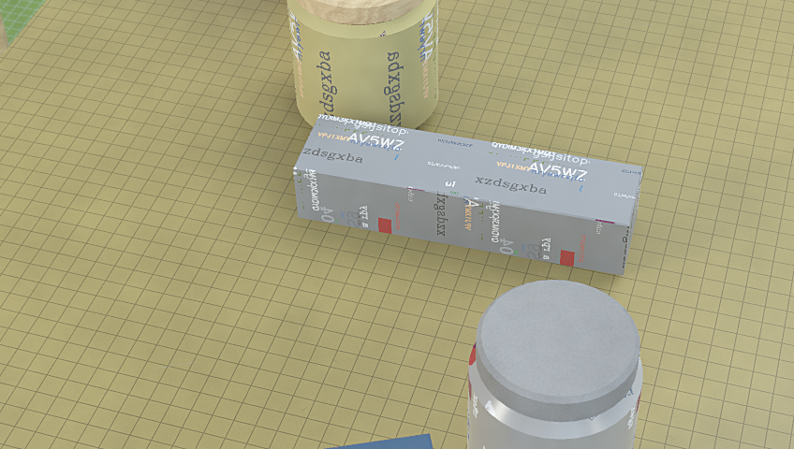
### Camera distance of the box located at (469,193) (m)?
0.766 m

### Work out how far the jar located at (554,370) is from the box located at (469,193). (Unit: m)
0.230 m

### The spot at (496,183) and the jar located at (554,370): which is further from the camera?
The spot at (496,183)

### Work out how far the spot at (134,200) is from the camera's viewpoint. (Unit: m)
0.824 m

